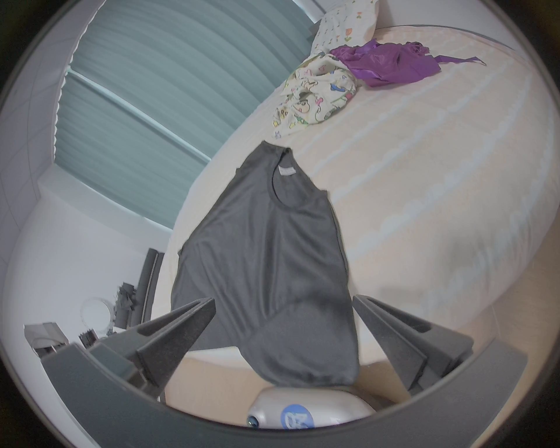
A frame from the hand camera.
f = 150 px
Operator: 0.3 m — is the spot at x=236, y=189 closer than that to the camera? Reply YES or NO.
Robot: NO.
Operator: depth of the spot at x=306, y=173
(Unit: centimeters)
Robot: 25.3
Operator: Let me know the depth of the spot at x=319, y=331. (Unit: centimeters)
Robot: 13.1
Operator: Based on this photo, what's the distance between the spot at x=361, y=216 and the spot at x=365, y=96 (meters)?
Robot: 0.285
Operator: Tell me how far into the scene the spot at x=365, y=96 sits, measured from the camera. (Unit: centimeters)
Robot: 23.2
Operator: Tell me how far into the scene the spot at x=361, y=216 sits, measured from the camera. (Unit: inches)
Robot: 6.2
